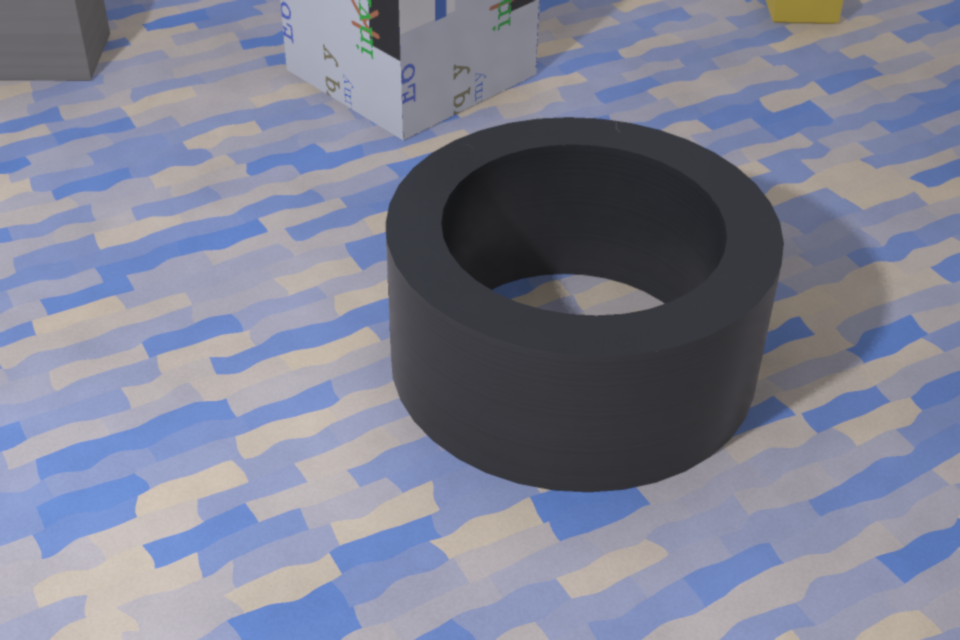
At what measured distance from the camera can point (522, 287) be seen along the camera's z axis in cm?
40.4

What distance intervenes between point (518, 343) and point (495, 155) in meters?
0.081

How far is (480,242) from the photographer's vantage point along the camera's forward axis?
0.386 metres

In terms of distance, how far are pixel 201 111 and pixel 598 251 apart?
16.8 centimetres

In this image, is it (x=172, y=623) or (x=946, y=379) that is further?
(x=946, y=379)

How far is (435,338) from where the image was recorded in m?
0.328

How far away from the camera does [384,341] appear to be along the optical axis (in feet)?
1.259

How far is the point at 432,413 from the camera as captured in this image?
0.346 metres

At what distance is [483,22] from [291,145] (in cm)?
8.1

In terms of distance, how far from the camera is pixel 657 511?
0.336 meters

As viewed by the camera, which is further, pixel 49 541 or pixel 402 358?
pixel 402 358

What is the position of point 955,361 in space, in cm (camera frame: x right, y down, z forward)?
(13.8, 1.2, 38.1)

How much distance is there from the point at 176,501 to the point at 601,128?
6.33 inches

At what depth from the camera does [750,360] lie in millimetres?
340

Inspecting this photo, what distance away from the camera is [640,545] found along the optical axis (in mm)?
327

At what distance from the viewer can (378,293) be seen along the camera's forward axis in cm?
40.0

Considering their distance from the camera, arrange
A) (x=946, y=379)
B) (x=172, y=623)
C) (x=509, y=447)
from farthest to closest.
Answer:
1. (x=946, y=379)
2. (x=509, y=447)
3. (x=172, y=623)

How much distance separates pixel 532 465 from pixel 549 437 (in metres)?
0.012

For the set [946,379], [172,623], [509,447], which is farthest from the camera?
[946,379]

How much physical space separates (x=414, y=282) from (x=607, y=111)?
0.179 metres

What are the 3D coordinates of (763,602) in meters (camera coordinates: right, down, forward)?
(0.068, 0.068, 0.314)

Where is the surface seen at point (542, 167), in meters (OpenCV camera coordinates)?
(0.018, -0.044, 0.381)
